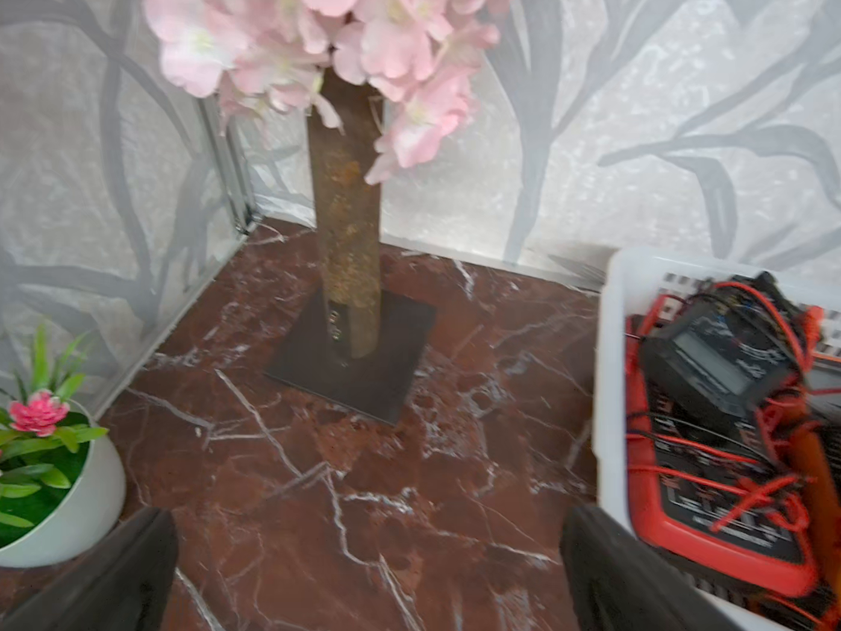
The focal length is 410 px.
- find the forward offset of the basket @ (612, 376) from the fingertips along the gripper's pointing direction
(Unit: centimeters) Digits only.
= 16.0
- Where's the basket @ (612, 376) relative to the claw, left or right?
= right
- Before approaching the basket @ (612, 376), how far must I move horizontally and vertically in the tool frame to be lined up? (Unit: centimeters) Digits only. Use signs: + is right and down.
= 16.7, 8.1
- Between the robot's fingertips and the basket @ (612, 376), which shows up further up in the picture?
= the basket @ (612, 376)
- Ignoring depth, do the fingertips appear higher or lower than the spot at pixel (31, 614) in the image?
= higher
